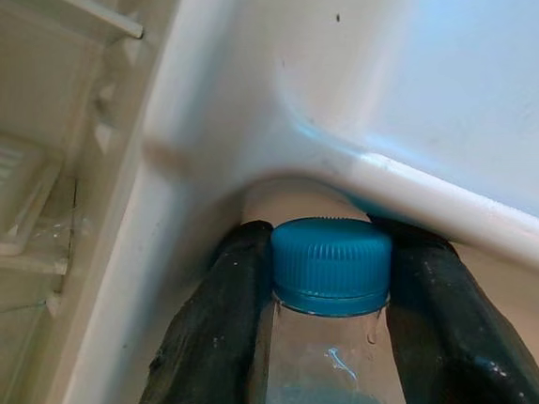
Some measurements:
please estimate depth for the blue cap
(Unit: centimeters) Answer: 7.8 centimeters.
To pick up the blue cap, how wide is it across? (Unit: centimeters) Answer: 2.6 centimeters.
